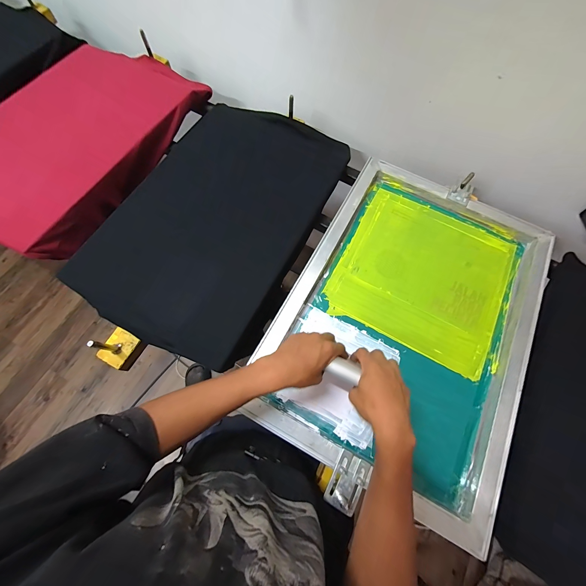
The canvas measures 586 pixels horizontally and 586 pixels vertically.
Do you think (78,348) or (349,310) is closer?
(349,310)

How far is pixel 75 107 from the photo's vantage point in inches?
33.97

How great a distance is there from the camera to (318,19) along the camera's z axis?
0.65 metres

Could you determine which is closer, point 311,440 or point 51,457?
point 51,457

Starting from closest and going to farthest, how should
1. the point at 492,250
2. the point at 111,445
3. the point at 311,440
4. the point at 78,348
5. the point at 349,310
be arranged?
the point at 111,445
the point at 311,440
the point at 349,310
the point at 492,250
the point at 78,348

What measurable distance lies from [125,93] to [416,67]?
3.175ft

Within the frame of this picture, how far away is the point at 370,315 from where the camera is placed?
55.3 centimetres

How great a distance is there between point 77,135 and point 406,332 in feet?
3.92

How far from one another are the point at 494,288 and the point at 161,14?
1.30 metres

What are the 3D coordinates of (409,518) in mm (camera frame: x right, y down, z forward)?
(134, 260, 303)

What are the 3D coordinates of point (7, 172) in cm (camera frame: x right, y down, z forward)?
(-69.9, -29.5, 64.3)

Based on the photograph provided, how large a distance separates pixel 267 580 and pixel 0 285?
194.9 centimetres

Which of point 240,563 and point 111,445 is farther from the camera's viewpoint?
point 111,445

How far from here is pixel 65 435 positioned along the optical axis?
0.26m

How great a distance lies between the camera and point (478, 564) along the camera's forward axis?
1.09m

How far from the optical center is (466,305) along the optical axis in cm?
56.9

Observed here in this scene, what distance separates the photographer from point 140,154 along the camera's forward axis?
2.302 ft

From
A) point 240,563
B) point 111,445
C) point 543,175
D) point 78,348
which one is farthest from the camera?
point 78,348

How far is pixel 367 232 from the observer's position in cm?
62.4

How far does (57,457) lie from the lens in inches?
9.60

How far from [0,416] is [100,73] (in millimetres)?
1520

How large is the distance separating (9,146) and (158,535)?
93.9cm

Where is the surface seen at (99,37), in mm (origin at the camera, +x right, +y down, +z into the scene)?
(-783, -1034, 1062)
